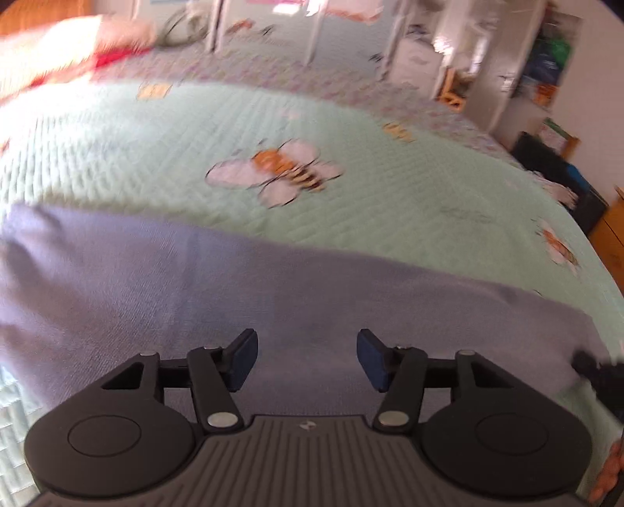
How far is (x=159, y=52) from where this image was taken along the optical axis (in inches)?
37.96

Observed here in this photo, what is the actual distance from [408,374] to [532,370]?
0.240m

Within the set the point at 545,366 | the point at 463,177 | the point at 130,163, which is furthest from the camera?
the point at 463,177

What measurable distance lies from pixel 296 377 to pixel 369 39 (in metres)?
2.298

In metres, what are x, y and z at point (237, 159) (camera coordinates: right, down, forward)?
(-0.089, -0.133, 0.343)

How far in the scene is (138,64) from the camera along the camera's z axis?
29.93 inches

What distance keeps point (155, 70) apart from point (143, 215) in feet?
2.619

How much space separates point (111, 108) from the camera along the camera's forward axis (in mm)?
413

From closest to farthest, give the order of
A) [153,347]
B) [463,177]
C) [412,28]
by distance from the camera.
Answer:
[153,347] → [463,177] → [412,28]

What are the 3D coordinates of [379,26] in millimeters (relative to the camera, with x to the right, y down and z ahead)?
(519, -1735, 1535)

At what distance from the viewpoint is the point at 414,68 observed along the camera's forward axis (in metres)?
1.726

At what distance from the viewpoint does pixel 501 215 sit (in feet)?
1.396

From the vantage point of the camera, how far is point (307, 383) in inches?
6.48

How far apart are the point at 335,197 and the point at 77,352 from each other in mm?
293

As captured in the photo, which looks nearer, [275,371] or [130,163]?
[275,371]

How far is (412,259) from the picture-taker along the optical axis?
279 millimetres

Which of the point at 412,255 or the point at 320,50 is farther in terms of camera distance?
the point at 320,50

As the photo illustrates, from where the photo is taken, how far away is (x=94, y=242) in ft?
0.646

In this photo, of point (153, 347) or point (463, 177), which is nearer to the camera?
point (153, 347)

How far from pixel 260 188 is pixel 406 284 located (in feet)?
0.598

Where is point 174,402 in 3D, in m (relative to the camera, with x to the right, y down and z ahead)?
(-0.071, 0.073, 0.130)

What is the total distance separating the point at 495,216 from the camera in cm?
41.6

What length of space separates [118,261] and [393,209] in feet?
0.979
